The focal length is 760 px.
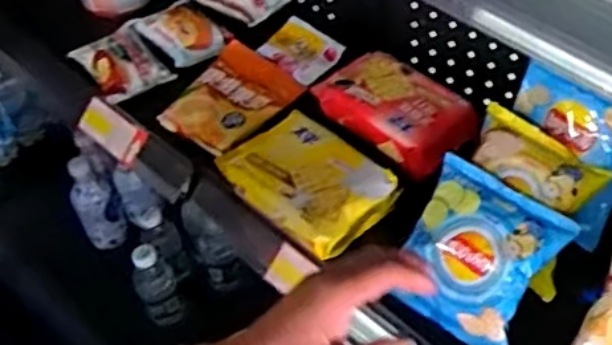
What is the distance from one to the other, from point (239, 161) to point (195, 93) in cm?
12.3

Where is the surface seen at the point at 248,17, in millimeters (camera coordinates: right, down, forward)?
(-63, -175, 871)

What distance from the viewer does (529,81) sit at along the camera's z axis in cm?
66.9

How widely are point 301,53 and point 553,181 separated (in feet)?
1.07

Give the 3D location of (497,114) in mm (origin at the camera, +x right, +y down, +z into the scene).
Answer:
(171, -51, 661)

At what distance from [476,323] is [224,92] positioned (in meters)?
0.35

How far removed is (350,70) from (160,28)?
22.3 centimetres

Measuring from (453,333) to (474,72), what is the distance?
273mm

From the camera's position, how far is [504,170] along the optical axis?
0.63 m

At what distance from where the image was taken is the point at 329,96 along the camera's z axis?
2.484 feet

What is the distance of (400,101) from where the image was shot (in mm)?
721

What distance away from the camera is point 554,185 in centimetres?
61.0

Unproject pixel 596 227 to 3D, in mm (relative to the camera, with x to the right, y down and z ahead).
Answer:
(258, 50, 649)

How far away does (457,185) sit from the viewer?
0.63 metres

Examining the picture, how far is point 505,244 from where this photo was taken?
0.59 m

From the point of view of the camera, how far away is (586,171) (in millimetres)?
610

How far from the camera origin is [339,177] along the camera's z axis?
0.66 m
